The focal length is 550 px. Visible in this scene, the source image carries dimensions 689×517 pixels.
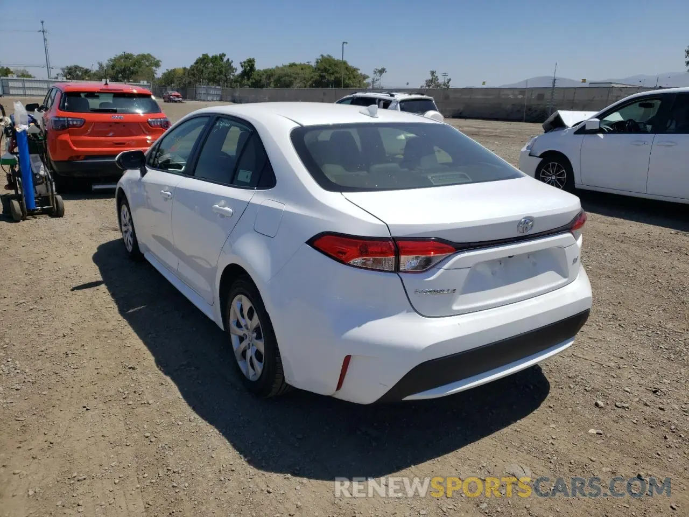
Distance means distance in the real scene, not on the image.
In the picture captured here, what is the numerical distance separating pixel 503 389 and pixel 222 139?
256 cm

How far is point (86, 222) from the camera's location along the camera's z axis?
749 centimetres

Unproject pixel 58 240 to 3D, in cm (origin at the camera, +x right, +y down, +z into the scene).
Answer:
(-345, -22, 663)

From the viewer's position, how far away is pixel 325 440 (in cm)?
301

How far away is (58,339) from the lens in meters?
4.14

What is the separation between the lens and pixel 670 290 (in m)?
5.18

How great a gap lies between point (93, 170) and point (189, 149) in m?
5.15

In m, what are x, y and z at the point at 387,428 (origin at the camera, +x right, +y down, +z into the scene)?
(0.25, 0.97, 3.12)

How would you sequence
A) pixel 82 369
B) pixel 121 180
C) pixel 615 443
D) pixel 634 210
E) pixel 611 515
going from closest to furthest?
1. pixel 611 515
2. pixel 615 443
3. pixel 82 369
4. pixel 121 180
5. pixel 634 210

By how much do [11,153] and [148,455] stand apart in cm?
605

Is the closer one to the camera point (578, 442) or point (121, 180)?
point (578, 442)

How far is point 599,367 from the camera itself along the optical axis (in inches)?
149

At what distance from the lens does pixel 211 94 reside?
232 feet

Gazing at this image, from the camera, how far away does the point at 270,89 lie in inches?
2231

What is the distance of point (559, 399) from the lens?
341 cm

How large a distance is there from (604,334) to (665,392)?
0.83m

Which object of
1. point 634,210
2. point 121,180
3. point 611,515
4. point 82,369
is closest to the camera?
point 611,515

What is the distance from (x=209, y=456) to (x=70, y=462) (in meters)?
0.71

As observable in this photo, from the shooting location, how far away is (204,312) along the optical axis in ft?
12.6

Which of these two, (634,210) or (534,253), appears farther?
(634,210)

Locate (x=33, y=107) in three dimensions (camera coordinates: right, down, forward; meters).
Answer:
(-5.42, -2.63, 9.56)

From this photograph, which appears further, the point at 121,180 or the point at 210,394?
the point at 121,180

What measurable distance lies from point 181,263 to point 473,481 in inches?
104
